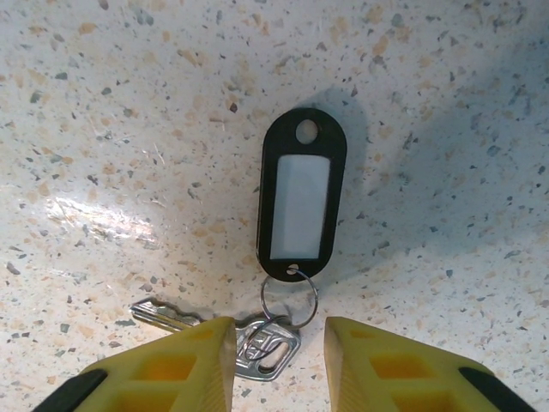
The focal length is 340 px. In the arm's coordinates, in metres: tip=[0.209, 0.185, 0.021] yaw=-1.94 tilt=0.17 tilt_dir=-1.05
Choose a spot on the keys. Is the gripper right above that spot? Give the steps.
Keys: pixel (262, 342)
Going straight down, the gripper lands at: (276, 307)
Gap right in the image: about -0.004 m
Gap up in the image: about -0.014 m
Image right, in the arm's axes = (cos(yaw), sin(yaw)) = (cos(-1.94), sin(-1.94)) = (-0.361, -0.933)
Image up, in the arm's axes = (-sin(yaw), cos(yaw)) = (0.933, -0.361)
Move = gap right * image right + gap up * image up = -0.004 * (-0.361, -0.933) + (-0.014) * (0.933, -0.361) = (-0.012, 0.009) m
New position = tip + move = (0.209, 0.185) + (-0.012, 0.009) = (0.197, 0.194) m
Distance to move = sqrt((-0.012)^2 + 0.009^2) = 0.015 m
Lined up (within 0.02 m)? 0.015 < 0.02, so yes
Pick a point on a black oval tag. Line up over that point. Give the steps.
Black oval tag: pixel (302, 202)
Going straight down, the gripper lands at: (276, 307)
Gap right in the image: about 0.008 m
Gap up in the image: about 0.034 m
Image right, in the arm's axes = (cos(yaw), sin(yaw)) = (cos(-1.94), sin(-1.94)) = (-0.361, -0.933)
Image up, in the arm's axes = (-sin(yaw), cos(yaw)) = (0.933, -0.361)
Move = gap right * image right + gap up * image up = 0.008 * (-0.361, -0.933) + 0.034 * (0.933, -0.361) = (0.029, -0.020) m
New position = tip + move = (0.209, 0.185) + (0.029, -0.020) = (0.238, 0.165) m
Distance to move = sqrt(0.029^2 + (-0.020)^2) = 0.035 m
Lined up before moving (within 0.02 m)? 0.035 >= 0.02, so no
